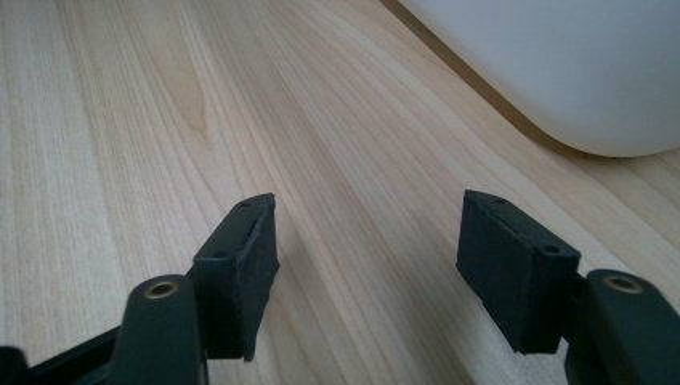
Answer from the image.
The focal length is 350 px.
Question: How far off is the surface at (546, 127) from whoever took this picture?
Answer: 12.3 cm

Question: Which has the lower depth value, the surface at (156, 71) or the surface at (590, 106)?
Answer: the surface at (590, 106)

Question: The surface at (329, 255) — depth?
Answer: 10.9 cm

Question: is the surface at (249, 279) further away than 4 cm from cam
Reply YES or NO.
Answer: YES

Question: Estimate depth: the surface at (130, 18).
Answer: 17.4 cm

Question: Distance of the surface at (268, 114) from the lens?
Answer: 13.9 cm

